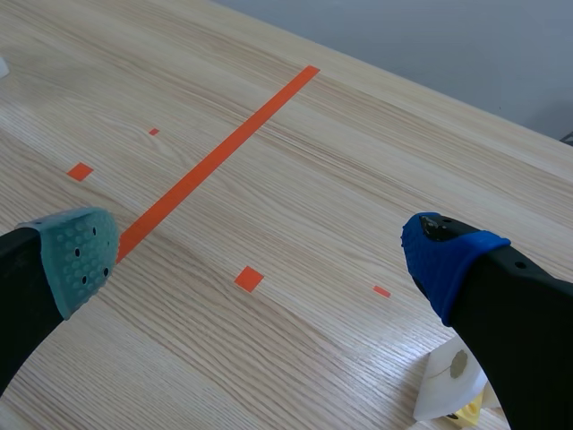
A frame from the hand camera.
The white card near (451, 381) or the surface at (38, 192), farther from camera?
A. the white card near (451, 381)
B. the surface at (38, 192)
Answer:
B
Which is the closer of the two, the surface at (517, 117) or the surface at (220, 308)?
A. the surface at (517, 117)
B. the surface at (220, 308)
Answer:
B
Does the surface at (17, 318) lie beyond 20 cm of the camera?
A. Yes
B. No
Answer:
B
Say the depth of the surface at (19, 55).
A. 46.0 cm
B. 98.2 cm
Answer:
A
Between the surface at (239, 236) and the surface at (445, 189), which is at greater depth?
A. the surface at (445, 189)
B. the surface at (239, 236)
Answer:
A
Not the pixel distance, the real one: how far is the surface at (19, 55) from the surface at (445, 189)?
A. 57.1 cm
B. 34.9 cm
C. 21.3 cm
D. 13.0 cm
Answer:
A
